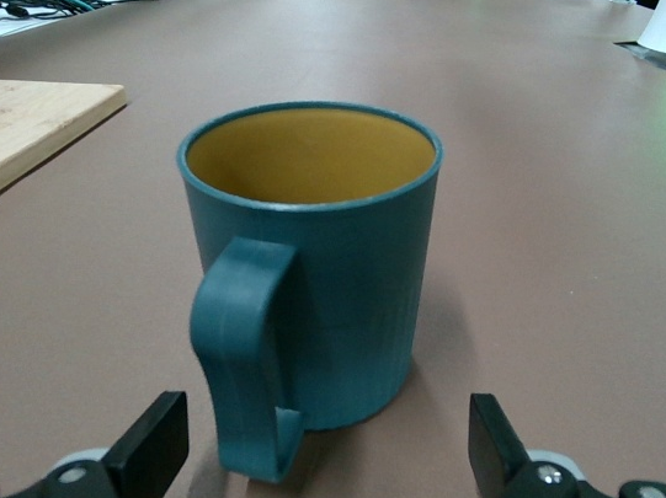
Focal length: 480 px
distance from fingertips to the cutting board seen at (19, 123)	34.3 centimeters
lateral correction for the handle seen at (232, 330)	left
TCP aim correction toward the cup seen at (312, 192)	0.9 centimeters left; 7.1 centimeters up
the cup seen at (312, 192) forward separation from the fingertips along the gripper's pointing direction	3.3 centimeters
